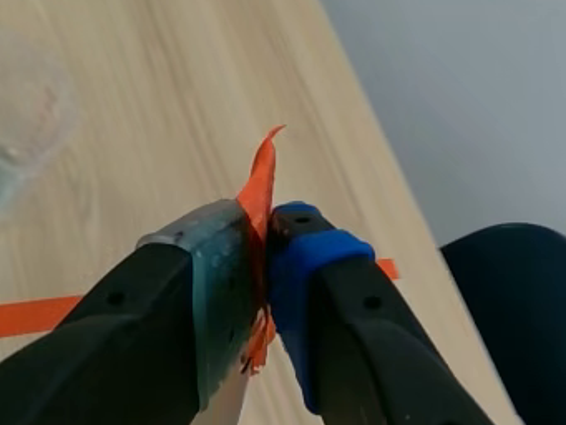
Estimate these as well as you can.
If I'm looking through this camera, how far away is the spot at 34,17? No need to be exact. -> about 0.51m
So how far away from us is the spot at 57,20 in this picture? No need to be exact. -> about 0.52m
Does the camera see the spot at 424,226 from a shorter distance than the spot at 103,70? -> no
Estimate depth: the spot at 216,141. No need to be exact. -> about 0.53m
